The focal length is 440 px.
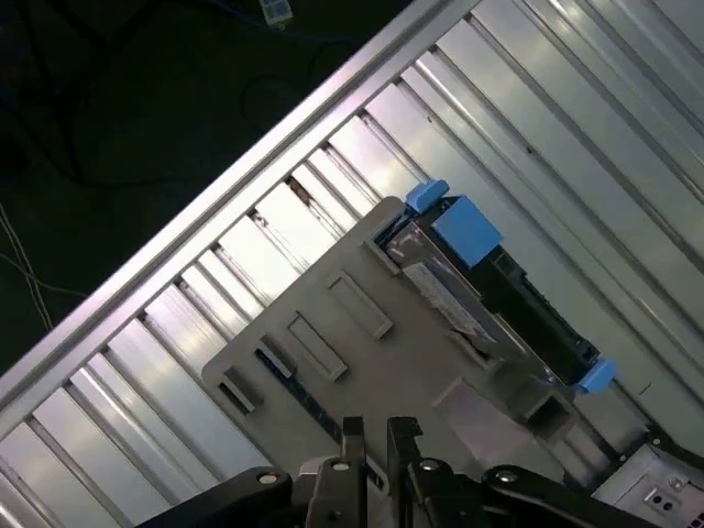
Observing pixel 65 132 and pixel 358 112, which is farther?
pixel 65 132

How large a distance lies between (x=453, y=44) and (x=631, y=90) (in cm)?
15.2

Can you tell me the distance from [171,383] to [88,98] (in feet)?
3.846

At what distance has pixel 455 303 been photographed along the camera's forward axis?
24.1cm

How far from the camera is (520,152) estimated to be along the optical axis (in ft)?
1.165

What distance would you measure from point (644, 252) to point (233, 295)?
33.3 cm

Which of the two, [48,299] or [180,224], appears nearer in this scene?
[180,224]

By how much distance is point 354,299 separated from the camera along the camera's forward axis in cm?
33.2

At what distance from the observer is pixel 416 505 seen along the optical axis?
100 mm

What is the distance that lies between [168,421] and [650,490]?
1.217 ft

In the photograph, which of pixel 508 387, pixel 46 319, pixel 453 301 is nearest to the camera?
pixel 453 301

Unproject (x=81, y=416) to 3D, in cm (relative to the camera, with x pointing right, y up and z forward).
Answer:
(-21.1, -11.7, 34.1)

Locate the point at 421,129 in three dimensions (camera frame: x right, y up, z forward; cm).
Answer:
(5.9, 11.3, 35.4)

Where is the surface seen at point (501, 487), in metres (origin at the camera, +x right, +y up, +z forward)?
(0.038, -0.055, 0.108)

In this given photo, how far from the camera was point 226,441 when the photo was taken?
34.3cm

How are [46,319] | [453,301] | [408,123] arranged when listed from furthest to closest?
1. [46,319]
2. [408,123]
3. [453,301]

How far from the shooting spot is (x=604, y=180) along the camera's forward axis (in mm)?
353

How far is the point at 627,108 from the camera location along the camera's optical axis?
355mm

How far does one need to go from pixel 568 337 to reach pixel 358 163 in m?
0.216

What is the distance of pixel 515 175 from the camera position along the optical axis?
1.168ft

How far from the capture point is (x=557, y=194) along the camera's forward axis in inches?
13.92

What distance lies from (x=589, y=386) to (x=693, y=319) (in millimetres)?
243

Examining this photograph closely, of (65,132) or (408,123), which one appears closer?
(408,123)
